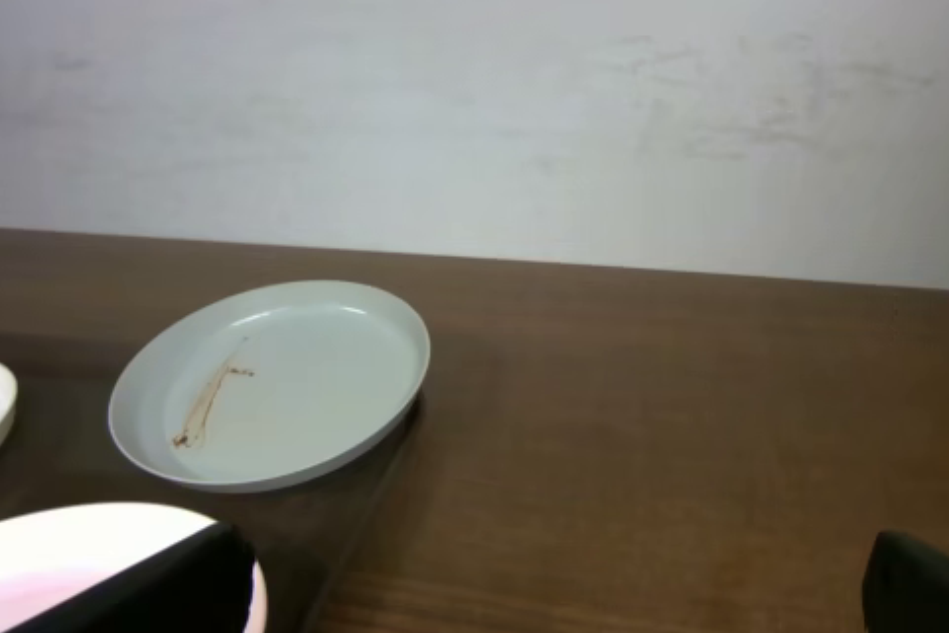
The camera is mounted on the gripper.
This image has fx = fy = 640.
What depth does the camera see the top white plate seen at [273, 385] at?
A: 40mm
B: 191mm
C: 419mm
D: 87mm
C
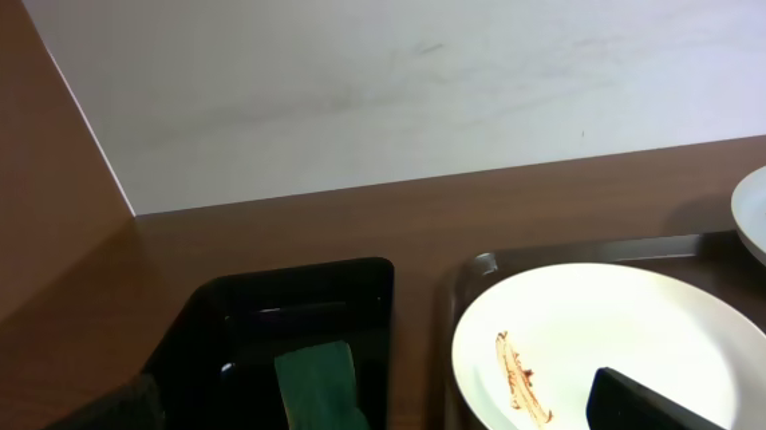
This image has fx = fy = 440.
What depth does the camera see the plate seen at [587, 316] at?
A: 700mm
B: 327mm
B
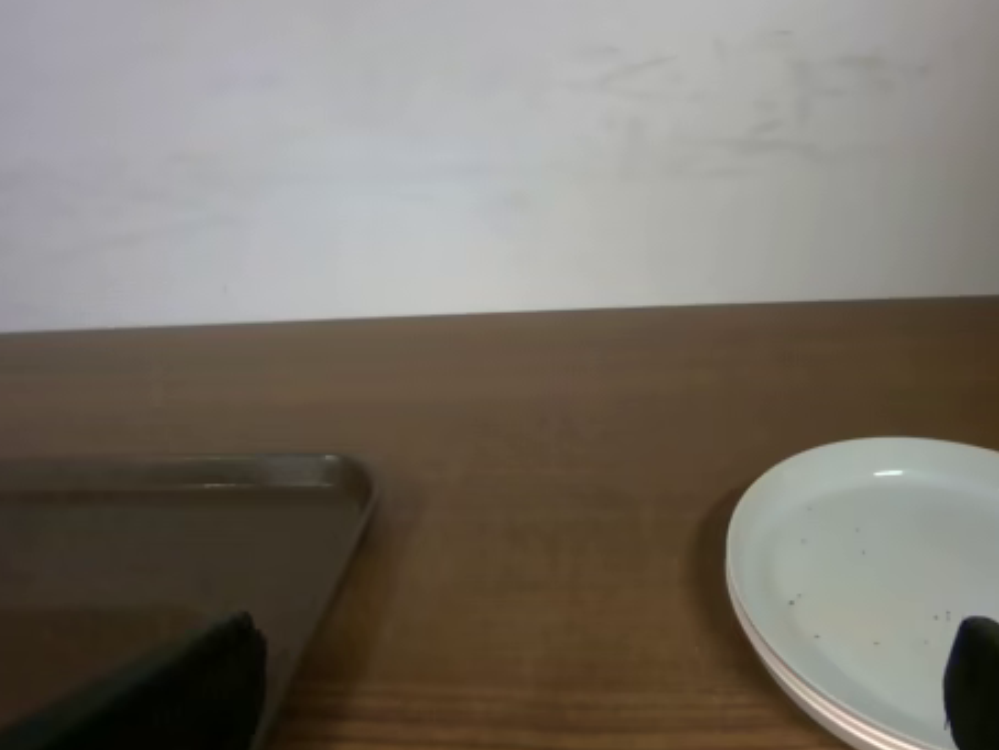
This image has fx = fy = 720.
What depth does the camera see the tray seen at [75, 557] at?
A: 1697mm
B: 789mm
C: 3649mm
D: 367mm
D
